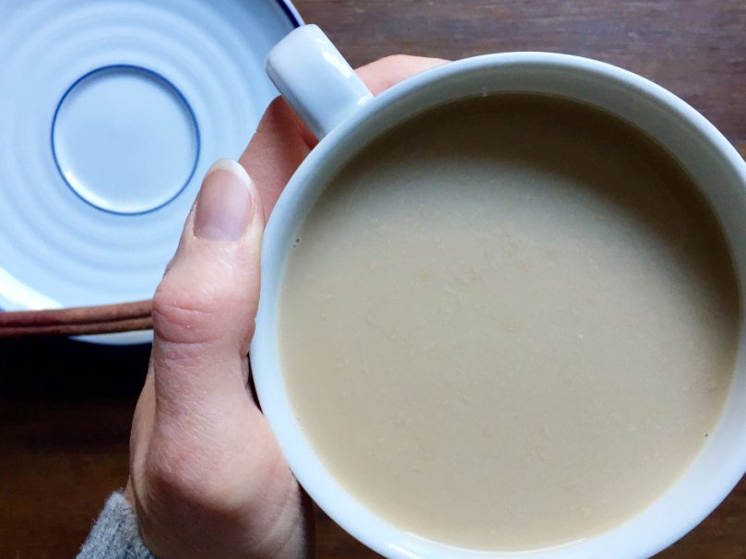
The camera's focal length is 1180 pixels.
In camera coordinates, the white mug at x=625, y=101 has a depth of 22.0 centimetres.
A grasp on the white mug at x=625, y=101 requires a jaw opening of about 10.1 centimetres.
